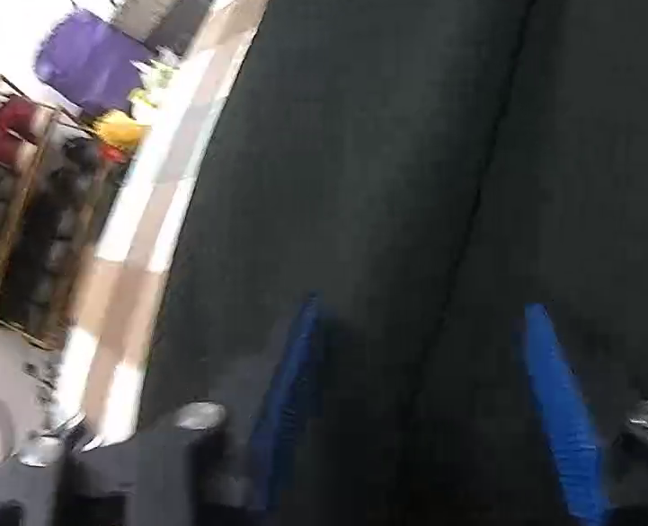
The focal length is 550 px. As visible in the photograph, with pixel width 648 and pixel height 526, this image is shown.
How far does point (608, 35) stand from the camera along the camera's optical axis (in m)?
0.15

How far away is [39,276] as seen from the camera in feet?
5.47

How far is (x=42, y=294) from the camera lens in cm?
167.2

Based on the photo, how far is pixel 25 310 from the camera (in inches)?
64.34

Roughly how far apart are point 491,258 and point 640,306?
46 millimetres

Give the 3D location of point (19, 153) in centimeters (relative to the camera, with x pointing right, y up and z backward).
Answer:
(-99.5, 30.4, -155.9)

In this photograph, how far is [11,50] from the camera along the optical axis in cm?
167.5

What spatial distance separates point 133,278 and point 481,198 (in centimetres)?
33.3

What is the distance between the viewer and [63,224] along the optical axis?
5.640ft

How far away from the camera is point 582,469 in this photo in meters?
0.08

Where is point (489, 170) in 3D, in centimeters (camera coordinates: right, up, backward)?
(5.1, 2.8, -16.3)

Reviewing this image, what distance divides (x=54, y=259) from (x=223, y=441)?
1.83m

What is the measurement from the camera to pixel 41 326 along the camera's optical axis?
1.67 meters

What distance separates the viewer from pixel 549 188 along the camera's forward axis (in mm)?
148

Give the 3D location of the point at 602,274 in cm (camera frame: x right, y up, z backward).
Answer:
(7.1, -0.5, -12.9)

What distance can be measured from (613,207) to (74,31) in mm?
1870
